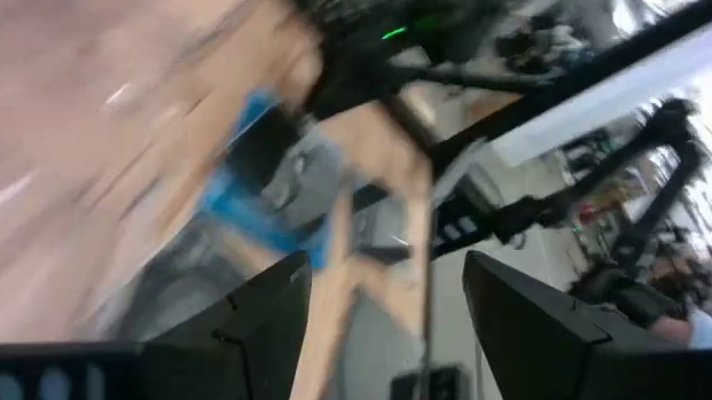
i need the depth for the spot at (57, 319)
Round it. Reply in plain English.
The distance between the camera and the spot at (57, 319) comes out to 22 centimetres.
Based on this photo, what's the distance between the spot at (570, 370) and the spot at (71, 96)? Round it. Reply in plain English.
The real-world distance between the spot at (570, 370) and the spot at (71, 96) is approximately 36 centimetres.
How far back from the lens is the spot at (127, 14)? Round it. Reply in plain English.
The spot at (127, 14) appears at a camera distance of 37 centimetres.
